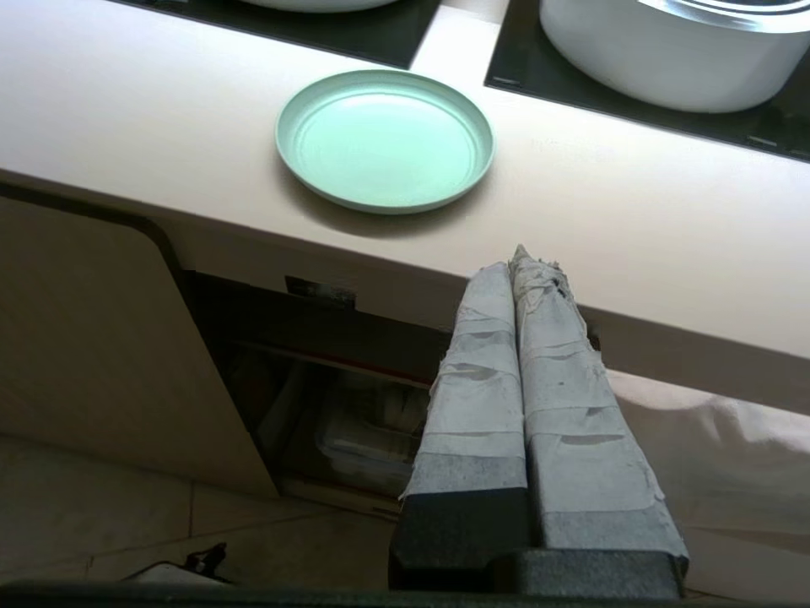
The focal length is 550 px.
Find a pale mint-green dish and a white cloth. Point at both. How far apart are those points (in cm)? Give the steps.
Pale mint-green dish: pixel (385, 142), depth ≈ 53.5 cm
White cloth: pixel (767, 469), depth ≈ 77.8 cm
Gap across the image ≈ 64.5 cm
Depth gap = 77.8 − 53.5 = 24.3 cm
Distance = √(gap across the image² + depth gap²) = √(64.5² + 24.3²) = 68.9 cm
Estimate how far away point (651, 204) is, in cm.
53.6
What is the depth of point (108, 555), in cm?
112.1
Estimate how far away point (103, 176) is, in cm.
45.6
